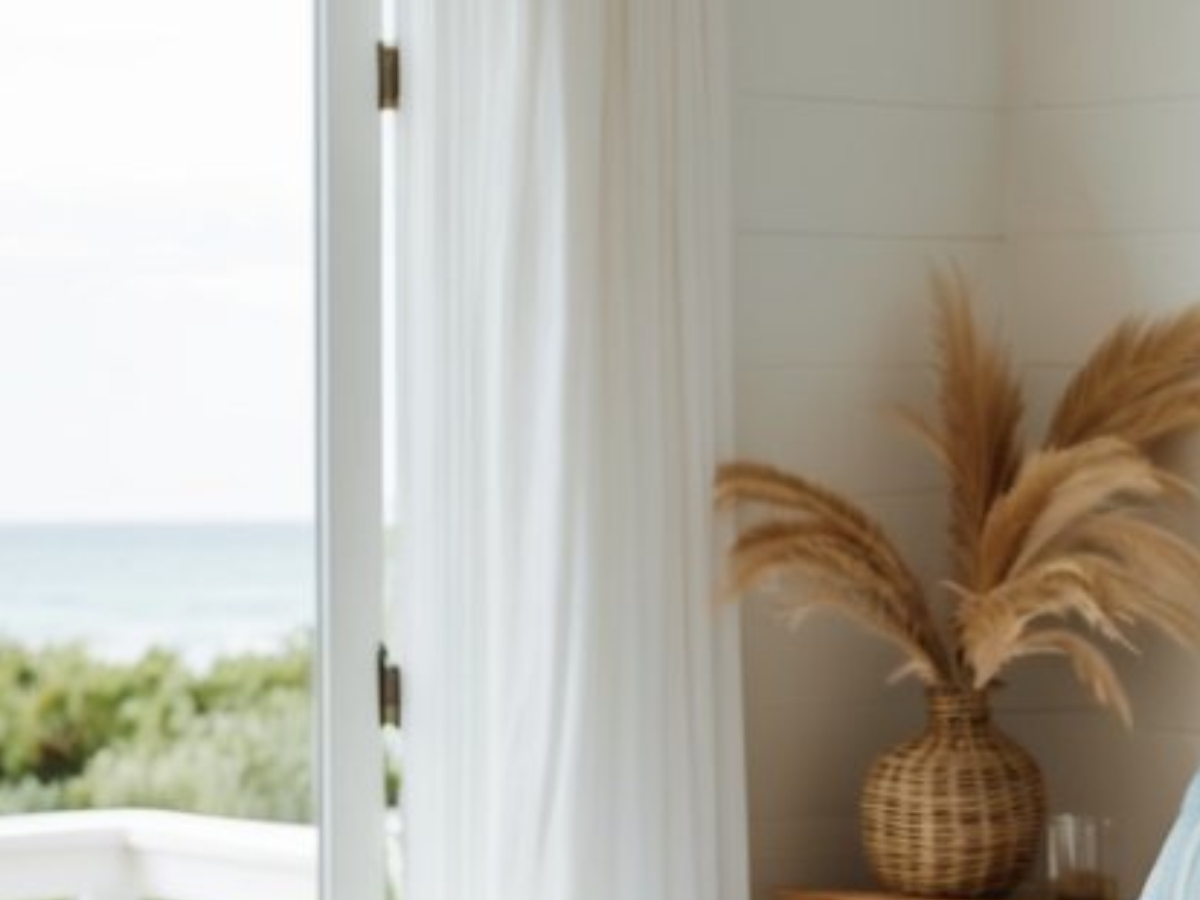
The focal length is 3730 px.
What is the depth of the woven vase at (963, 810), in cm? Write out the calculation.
Edges: (953, 697), (952, 899)
Physical size ≈ 28.1 cm
Apparent size = √((953 - 952)² + (899 - 697)²) = 202 px
Depth = focal length · physical size / apparent size = 3730 · 28.1 / 202 = 518.9 cm
